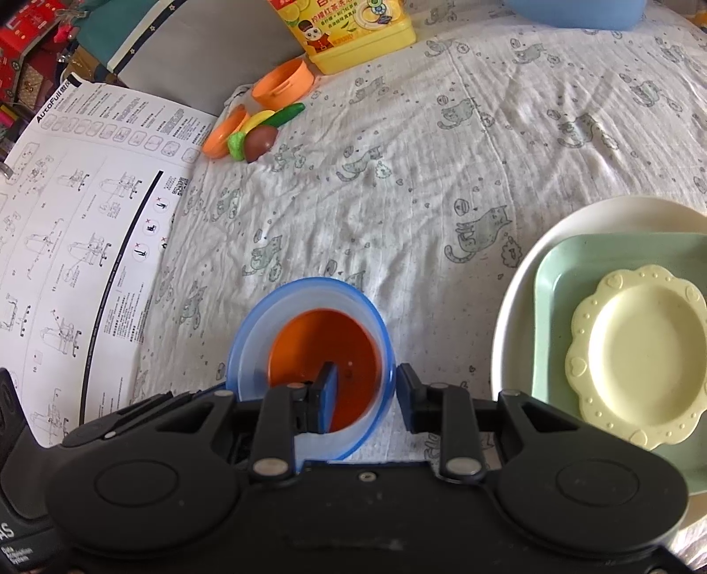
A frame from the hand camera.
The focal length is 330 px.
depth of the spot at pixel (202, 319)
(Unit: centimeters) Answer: About 30.4 cm from the camera.
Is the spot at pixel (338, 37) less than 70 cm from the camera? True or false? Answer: True.
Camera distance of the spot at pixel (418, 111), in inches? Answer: Estimated at 10.9 in.
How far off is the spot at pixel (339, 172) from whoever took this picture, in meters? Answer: Roughly 0.284 m from the viewpoint.
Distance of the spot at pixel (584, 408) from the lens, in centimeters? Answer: The camera is 12.5 cm from the spot at pixel (584, 408).
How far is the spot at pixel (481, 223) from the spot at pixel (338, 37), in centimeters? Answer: roughly 32.8 cm
